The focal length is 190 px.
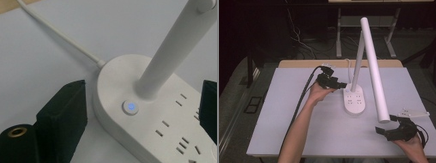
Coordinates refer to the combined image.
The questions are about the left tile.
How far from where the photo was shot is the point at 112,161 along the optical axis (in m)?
0.179

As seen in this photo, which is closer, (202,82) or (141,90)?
(141,90)

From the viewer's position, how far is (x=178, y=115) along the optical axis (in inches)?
7.32

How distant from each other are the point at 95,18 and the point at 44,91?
0.142 metres

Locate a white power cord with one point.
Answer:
(50, 25)

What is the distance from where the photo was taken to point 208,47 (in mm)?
310

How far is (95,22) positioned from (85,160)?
19.3cm

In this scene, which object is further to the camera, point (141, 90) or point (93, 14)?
point (93, 14)

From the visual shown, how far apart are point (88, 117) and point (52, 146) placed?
129mm

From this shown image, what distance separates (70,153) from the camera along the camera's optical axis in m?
0.080

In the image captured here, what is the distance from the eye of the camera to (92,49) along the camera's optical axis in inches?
9.94

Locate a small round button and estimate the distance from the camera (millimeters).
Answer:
(131, 106), 178 millimeters

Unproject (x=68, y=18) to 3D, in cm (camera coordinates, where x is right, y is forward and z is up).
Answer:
(-5.6, 27.4, 9.1)

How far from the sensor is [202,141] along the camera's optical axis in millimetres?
174

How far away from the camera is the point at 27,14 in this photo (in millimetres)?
261

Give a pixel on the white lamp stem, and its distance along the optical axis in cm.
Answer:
(177, 42), 12.7 cm

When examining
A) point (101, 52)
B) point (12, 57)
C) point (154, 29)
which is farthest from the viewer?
point (154, 29)

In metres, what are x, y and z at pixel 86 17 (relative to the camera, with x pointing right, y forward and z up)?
(-0.033, 0.283, 0.096)

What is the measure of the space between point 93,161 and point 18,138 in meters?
0.125

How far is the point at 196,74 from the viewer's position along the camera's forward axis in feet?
0.881
